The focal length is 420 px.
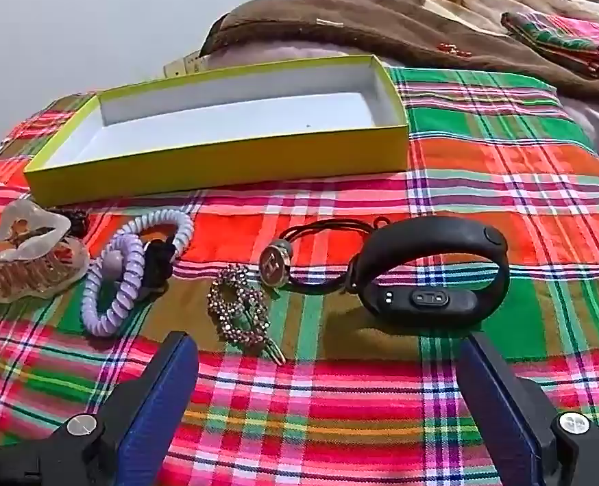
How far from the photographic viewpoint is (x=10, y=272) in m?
0.200

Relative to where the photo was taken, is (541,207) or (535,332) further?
(541,207)

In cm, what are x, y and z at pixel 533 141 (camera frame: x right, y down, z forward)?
(17.7, -7.7, 27.8)

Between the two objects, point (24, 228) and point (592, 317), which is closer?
point (592, 317)

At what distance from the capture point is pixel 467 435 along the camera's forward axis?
13.5 cm

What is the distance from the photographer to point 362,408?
15.2 centimetres

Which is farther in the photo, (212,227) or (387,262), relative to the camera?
(212,227)

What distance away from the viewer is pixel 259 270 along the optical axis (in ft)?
0.683

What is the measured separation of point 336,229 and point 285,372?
89mm

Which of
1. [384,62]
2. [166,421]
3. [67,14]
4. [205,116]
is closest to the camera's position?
[166,421]

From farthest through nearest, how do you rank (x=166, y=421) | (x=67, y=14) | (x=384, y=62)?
(x=67, y=14) → (x=384, y=62) → (x=166, y=421)

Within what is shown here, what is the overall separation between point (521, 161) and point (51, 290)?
1.027 ft

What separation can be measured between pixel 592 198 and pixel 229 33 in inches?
21.79

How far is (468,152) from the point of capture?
10.74 inches

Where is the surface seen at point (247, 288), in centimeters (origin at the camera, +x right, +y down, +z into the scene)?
(-2.5, 2.2, 20.0)

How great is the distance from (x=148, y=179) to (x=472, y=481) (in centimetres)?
25.1

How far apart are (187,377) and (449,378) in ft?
0.338

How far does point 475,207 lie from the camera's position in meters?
0.229

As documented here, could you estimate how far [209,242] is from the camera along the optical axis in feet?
0.764

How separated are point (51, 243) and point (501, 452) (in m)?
0.216

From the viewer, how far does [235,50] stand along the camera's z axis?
58.6cm

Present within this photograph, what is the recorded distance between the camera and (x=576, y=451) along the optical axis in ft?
0.196

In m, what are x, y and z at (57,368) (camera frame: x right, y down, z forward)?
(-0.118, 0.062, 0.175)
